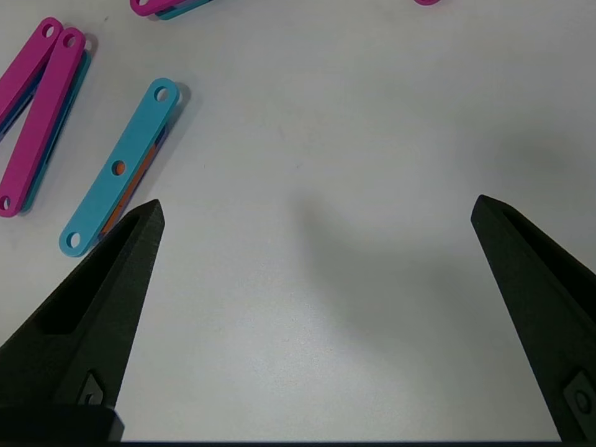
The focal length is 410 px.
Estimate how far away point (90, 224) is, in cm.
23.4
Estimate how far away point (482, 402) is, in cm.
18.3
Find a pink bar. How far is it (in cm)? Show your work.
Location: (70, 44)
Edges: (2, 216), (76, 29)
Apparent size = √((76 − 2)² + (216 − 29)²) = 201 px
Physical size ≈ 12.8 cm
Depth = focal length × physical size / apparent size = 410 × 12.8 / 201 = 26.1 cm
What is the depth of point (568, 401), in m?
0.08
